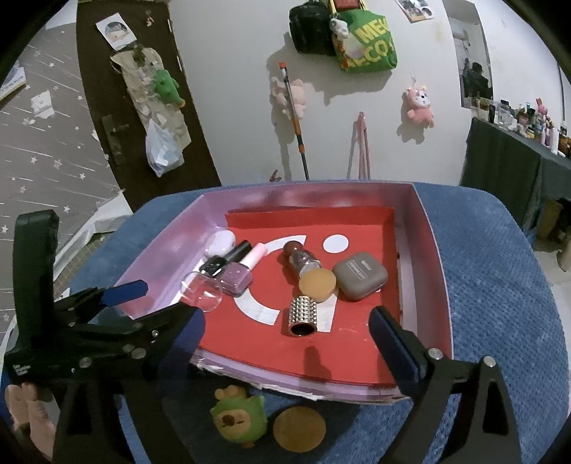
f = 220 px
With y measured downward from the top of the image, whose center has the lower y number, the green plush toy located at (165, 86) or the amber round cap located at (318, 284)?
The green plush toy
If I tell a helper to swap the amber round cap located at (318, 284) with the green plush toy, in which direction would they carry the green plush toy across the image, right or left?
Right
If the perforated metal cylinder located at (302, 324) tows the green plush toy behind it, which way is the pair heading in the image, left or right?
Right
If both were the same real size, which would look smaller in the photo: the perforated metal cylinder located at (302, 324) or the green plush toy?
The green plush toy
